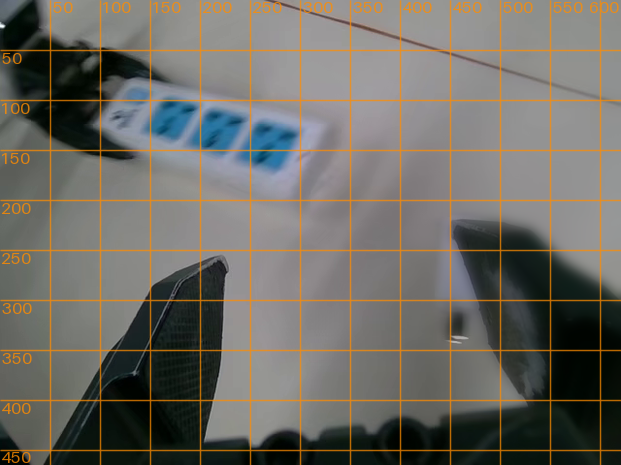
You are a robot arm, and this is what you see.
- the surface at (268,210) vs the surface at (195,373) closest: The surface at (195,373).
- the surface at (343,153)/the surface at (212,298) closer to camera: The surface at (212,298).
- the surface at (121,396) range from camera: 2.4 inches.
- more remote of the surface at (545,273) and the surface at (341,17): The surface at (341,17).
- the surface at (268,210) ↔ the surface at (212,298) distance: 5.6 inches.
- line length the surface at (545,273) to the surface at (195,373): 2.7 inches.
